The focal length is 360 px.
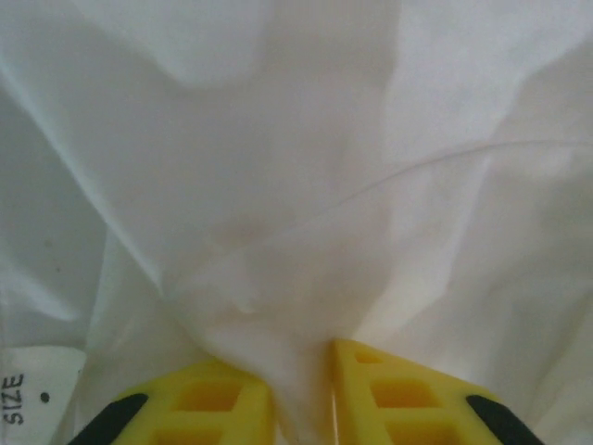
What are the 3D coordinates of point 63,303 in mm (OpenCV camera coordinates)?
(-55, 19, 83)

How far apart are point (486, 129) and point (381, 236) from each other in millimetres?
42

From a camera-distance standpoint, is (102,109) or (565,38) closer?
(102,109)

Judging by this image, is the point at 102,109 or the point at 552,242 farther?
the point at 552,242

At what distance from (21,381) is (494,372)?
134mm

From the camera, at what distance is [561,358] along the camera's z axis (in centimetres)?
12.6

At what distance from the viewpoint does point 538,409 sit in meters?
0.127

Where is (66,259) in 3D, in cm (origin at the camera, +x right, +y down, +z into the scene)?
(-5.4, 0.8, 8.3)

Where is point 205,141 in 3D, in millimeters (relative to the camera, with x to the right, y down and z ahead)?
(-23, -20, 87)

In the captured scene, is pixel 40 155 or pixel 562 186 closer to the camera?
pixel 40 155

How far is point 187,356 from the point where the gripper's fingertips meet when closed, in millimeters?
31

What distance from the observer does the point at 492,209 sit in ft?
0.362

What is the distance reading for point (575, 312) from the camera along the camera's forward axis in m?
0.122

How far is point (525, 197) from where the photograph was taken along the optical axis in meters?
0.111

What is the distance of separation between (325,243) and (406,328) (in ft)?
0.125

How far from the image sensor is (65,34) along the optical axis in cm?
7.6

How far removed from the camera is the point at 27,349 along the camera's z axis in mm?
82

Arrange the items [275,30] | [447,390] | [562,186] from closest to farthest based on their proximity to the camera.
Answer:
[447,390], [275,30], [562,186]

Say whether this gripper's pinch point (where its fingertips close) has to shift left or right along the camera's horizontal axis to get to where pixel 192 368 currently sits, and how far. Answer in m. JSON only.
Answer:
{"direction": "left", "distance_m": 0.023}

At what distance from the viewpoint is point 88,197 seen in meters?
0.083

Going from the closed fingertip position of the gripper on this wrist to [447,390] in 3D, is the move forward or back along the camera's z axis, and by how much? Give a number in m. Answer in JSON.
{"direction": "back", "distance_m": 0.028}

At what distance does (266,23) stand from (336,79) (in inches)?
0.82

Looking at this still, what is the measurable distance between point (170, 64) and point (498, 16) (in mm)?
87

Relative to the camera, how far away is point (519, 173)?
108 mm

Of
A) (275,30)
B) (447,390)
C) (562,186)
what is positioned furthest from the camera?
(562,186)

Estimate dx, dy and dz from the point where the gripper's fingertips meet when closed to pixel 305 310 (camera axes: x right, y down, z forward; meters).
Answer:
(0.000, -0.012, 0.003)

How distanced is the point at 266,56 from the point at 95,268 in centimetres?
6.4
